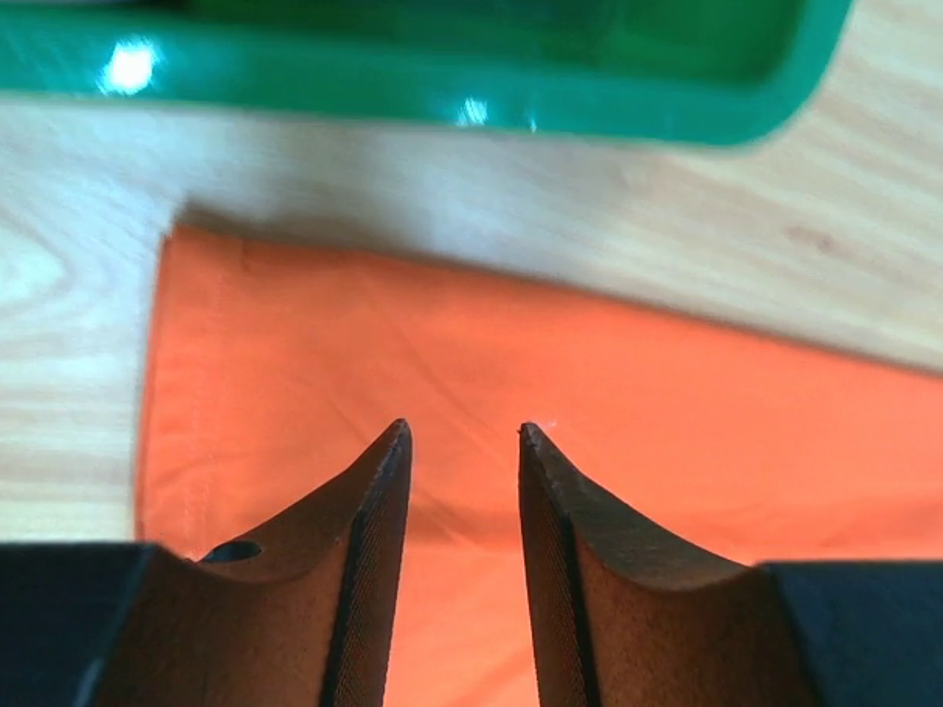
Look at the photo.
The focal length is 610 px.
How far left/right must the TCP travel to sit in line with the green plastic bin near (708, 61)?
a: 5.2 cm left b: 5.2 cm right
=> b
Still short of the green plastic bin near (708, 61) after the jaws advance 9.5 cm straight ahead?
a: Yes b: No
=> b
How far does the hand need to go straight ahead to be even with the puckered orange cloth near (765, 448)?
a: 10.4 cm b: 6.0 cm
=> b
Could you tell me how far to the left or right the puckered orange cloth near (765, 448) is from the fingers?
a: 13.3 cm right b: 13.3 cm left
=> a
